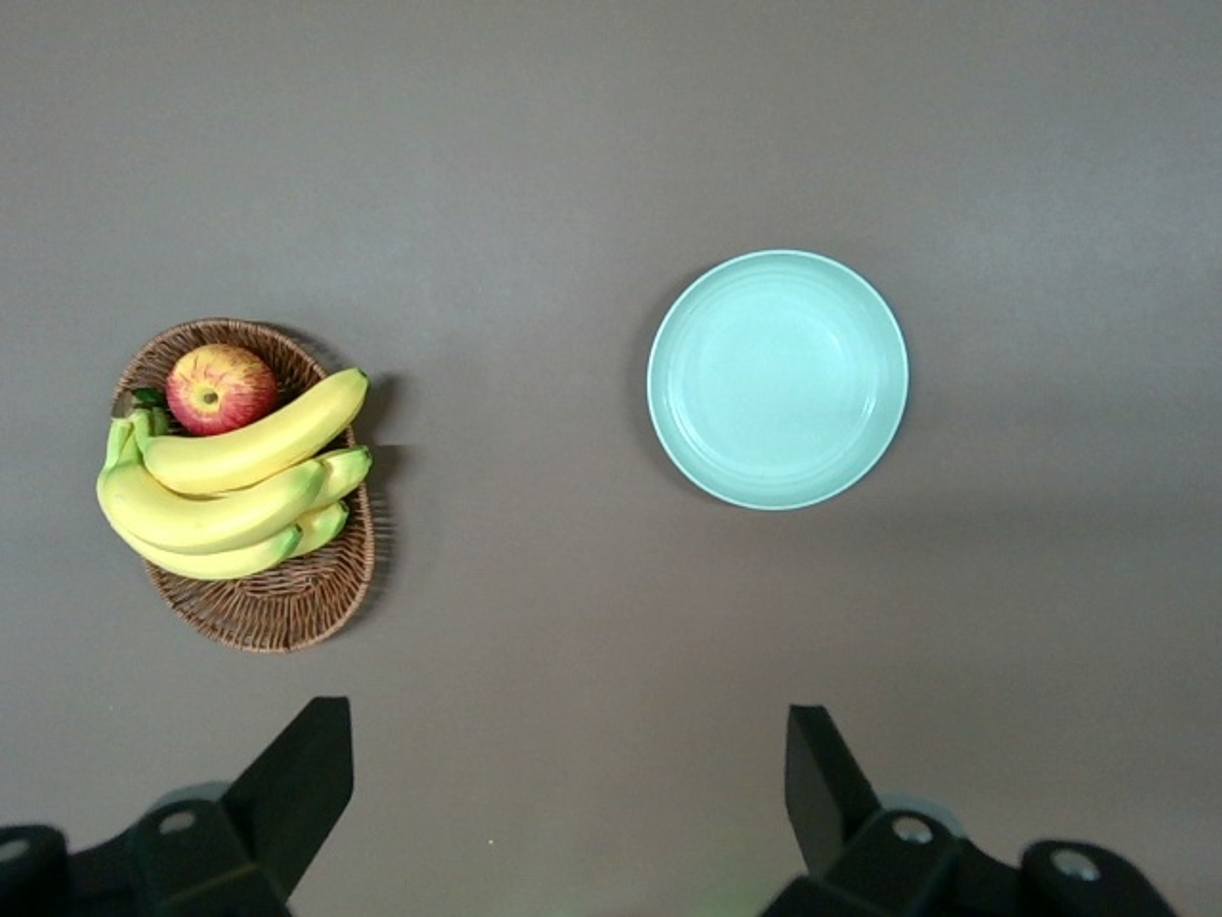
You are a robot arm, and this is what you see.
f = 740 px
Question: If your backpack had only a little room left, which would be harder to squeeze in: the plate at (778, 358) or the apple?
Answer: the plate

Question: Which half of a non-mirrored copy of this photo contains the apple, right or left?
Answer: left

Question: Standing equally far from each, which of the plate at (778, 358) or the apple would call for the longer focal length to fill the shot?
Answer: the apple

